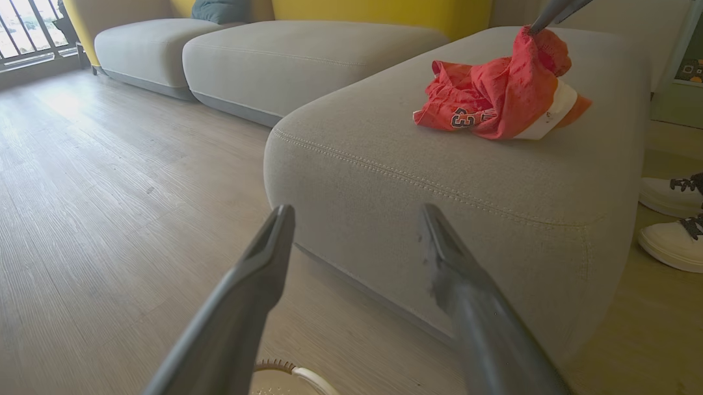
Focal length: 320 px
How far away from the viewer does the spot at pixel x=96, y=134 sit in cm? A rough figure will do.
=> 145 centimeters
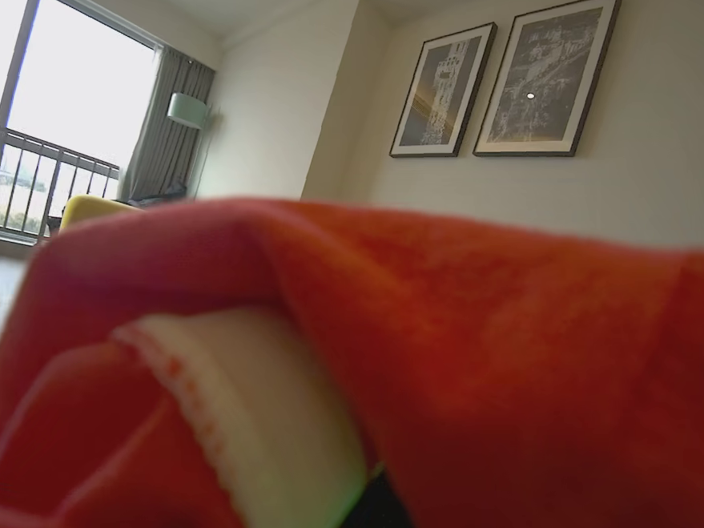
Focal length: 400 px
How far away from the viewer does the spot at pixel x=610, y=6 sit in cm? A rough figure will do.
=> 141 centimeters
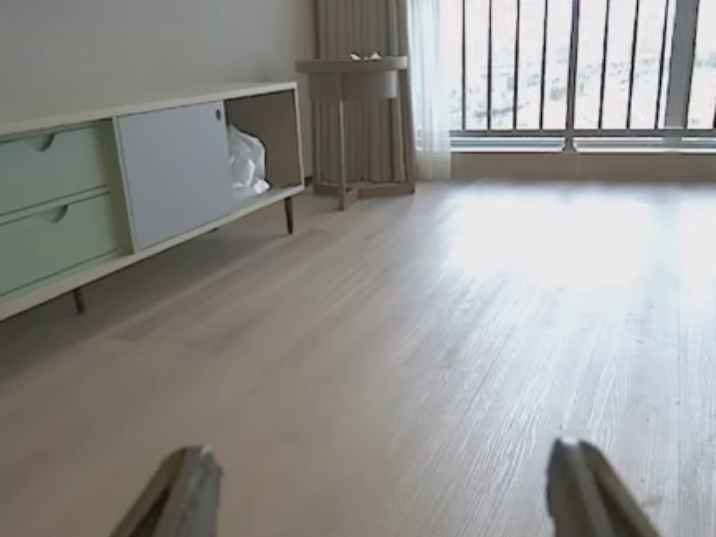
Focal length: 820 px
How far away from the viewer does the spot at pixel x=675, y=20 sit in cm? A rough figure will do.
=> 335 centimeters
